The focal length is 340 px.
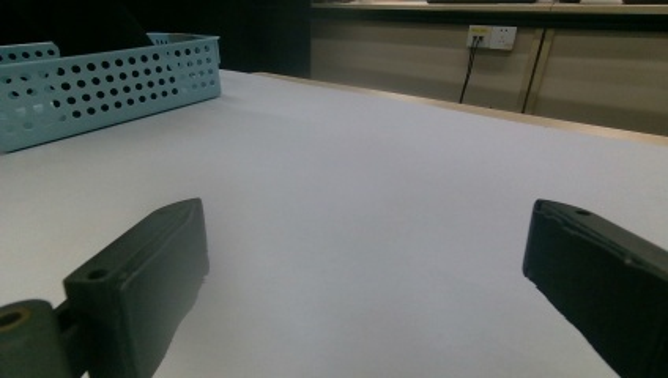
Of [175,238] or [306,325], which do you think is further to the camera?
[306,325]

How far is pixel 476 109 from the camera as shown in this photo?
0.508 metres

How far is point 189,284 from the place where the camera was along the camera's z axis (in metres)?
0.080

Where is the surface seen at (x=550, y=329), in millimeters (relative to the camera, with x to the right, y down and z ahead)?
(104, 68, 163)

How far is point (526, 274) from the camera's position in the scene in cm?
9.3

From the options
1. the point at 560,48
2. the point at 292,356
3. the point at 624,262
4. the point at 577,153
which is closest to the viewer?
the point at 624,262

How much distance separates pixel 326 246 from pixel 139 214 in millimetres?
143

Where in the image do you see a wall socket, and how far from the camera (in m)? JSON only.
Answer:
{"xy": [487, 37], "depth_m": 1.314}

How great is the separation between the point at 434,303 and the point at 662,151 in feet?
1.020

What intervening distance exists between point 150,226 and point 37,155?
37.8 cm

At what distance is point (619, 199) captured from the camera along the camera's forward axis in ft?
0.840

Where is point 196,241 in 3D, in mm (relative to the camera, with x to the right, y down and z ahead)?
(-34, 13, 84)

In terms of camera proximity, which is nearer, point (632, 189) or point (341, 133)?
point (632, 189)

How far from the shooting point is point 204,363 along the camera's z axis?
0.497 ft

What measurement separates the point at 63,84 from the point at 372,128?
33.6 cm

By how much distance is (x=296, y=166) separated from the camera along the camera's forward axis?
1.030ft

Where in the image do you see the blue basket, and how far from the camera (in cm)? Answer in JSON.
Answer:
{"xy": [95, 77], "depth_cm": 38.0}

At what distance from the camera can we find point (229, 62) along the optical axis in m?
1.127

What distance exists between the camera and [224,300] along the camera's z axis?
7.16 inches
